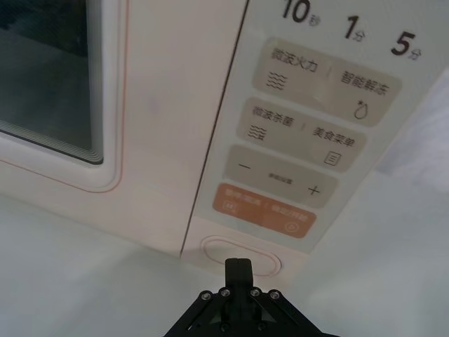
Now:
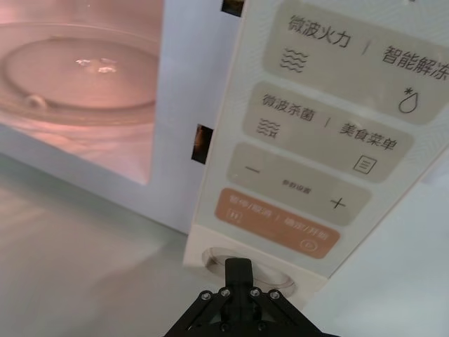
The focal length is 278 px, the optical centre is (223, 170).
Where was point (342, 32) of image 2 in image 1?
[311, 61]
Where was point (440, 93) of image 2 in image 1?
[382, 104]
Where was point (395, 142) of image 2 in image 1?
[353, 140]
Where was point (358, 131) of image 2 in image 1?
[326, 133]
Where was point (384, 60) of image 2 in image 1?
[342, 80]
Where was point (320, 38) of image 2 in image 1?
[295, 65]
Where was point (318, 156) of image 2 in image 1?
[297, 153]
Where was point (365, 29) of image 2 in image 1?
[327, 59]
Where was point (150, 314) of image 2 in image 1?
[155, 301]
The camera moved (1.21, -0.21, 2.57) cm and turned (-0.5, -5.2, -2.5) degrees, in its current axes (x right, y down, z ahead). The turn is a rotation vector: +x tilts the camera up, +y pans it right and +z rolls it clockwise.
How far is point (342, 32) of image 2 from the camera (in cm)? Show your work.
Match in image 1: (311, 61)
Lens distortion: small
Without the rotation = (311, 61) rotated by (0.5, 5.2, 2.5) degrees = (345, 59)
Shift in y = 59 - 32 = 27 px
Pixels from centre = 59 - 170 = -111 px
Depth = (focal length · move down - pixels from centre · move ahead) / shift = (278 · (-0.21) - (-111) · 2.57) / 27 = (-58.38 - (-285.27)) / 27 = 226.89 / 27 = 8.4 cm
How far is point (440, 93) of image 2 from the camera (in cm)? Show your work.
Match in image 1: (382, 104)
Lens distortion: small
Without the rotation = (382, 104) rotated by (0.5, 5.2, 2.5) degrees = (421, 105)
Shift in x = 421 - 440 = -19 px
Pixels from centre = 421 - 223 = 198 px
Depth = (focal length · move right - pixels from centre · move ahead) / shift = (278 · 1.21 - 198 · 2.57) / (-19) = (336.38 - 508.86) / (-19) = -172.48 / (-19) = 9.1 cm
